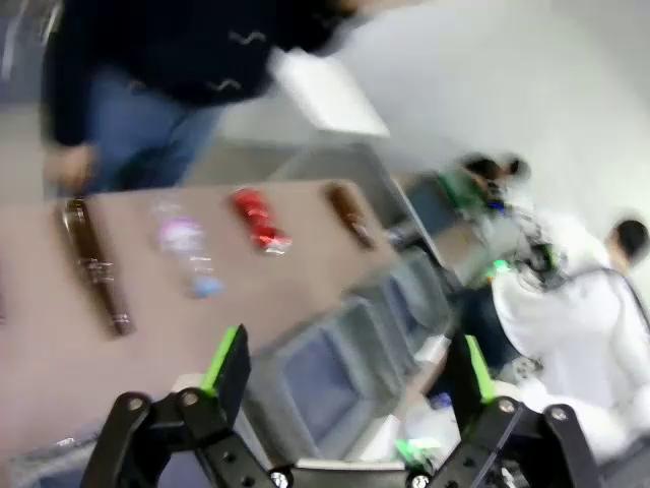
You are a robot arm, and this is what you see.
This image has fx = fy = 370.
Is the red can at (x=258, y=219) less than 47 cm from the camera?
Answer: no
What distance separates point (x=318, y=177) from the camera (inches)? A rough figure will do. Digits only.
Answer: 110
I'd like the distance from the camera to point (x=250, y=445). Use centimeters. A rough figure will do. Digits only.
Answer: 39
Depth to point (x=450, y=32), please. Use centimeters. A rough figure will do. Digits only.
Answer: 254
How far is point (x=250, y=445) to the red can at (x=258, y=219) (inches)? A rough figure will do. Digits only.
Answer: 16
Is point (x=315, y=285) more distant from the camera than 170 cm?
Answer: no
